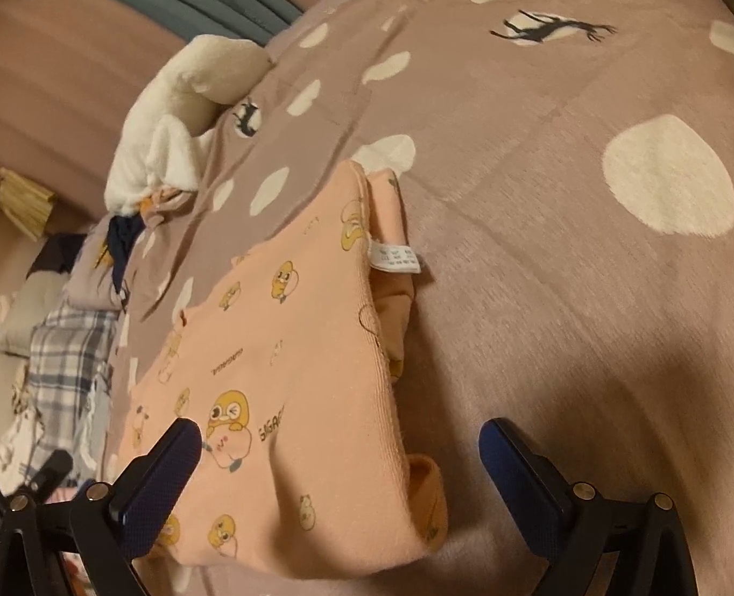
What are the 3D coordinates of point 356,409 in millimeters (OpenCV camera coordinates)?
(-3, 36, 104)

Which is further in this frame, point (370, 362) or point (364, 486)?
point (370, 362)

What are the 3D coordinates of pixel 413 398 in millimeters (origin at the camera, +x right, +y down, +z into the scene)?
(18, 39, 125)

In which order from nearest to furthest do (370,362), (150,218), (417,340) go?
(370,362), (417,340), (150,218)

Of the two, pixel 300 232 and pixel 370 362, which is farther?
pixel 300 232

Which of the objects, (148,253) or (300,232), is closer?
(300,232)

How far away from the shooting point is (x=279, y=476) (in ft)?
0.376

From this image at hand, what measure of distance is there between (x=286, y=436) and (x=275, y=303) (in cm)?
8.1

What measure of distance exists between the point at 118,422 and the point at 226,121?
1.952 ft

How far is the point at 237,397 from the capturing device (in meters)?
0.164

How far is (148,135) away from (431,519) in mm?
761

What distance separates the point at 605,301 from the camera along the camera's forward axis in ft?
0.302

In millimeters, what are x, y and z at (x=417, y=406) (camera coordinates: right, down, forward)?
(20, 41, 122)

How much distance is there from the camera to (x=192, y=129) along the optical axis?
54.1cm

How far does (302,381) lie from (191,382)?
132 millimetres

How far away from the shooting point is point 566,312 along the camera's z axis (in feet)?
0.329

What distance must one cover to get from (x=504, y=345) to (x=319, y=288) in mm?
85

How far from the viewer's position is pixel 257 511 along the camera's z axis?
11.4 centimetres

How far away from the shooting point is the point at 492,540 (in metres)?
0.080

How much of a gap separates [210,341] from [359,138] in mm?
200

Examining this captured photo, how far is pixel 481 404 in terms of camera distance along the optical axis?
0.106 metres

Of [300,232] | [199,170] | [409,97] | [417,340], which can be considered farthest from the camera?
[199,170]

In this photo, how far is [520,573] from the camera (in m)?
0.068
